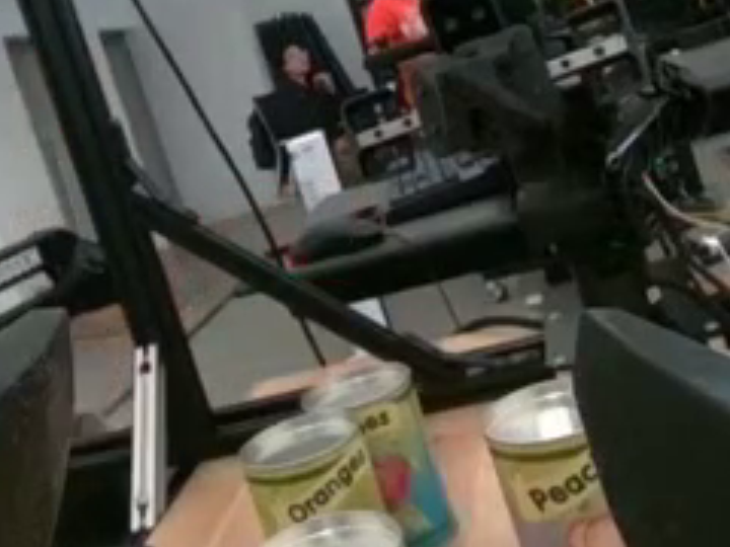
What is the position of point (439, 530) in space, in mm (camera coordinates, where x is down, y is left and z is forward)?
(146, -40, 589)

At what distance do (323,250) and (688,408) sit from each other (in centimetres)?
109.8

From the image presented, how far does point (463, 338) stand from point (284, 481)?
0.446 metres

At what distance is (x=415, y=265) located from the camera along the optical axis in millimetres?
1147

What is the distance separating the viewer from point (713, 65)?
1.174 metres

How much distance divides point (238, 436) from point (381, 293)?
0.369 metres

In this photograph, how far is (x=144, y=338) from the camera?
0.812 m

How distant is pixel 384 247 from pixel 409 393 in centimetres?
58.1

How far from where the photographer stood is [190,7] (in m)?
4.739

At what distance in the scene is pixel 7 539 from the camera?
0.268 ft

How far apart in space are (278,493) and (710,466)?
440 millimetres

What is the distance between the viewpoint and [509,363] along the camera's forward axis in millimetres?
791

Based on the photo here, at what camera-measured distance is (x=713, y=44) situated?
54.00 inches

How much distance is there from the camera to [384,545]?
401 millimetres

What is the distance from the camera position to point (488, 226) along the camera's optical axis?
1130 millimetres

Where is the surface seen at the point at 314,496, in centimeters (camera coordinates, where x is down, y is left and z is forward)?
(11.2, 2.7, 51.0)

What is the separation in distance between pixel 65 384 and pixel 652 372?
0.183 ft

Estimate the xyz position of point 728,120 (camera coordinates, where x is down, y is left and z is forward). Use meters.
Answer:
(-0.164, -0.378, 1.073)
